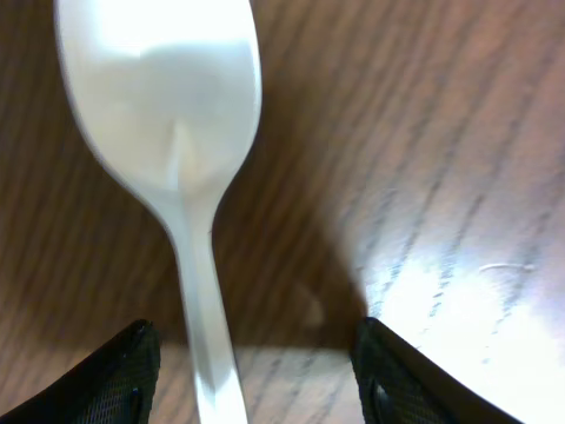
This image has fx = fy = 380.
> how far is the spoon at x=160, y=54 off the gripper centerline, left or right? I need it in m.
left 0.018 m
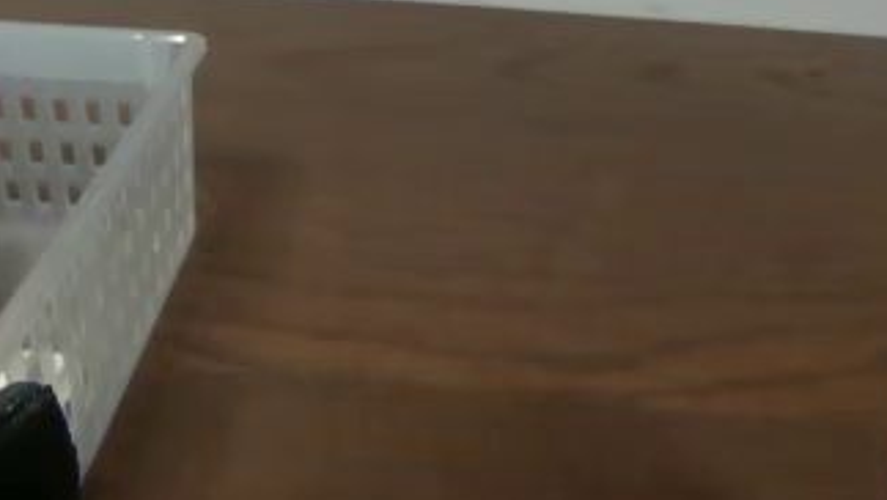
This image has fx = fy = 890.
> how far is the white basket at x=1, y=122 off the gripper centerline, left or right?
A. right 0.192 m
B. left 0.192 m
B
